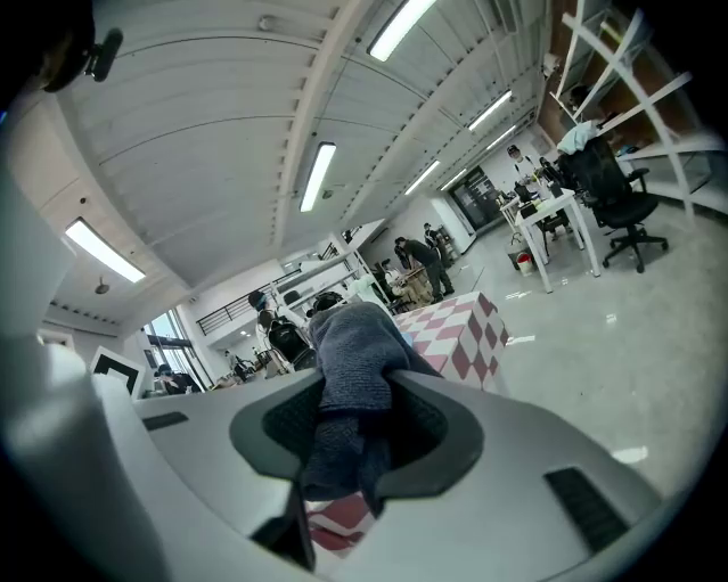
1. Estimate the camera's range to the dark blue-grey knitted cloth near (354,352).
0.3 feet
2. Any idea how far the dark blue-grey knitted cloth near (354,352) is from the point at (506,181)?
20.2 feet
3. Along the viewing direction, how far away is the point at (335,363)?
0.3 feet
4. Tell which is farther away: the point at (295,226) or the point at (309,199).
The point at (295,226)
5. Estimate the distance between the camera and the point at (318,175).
6.2 feet
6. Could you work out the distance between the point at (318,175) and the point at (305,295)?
6.3 feet
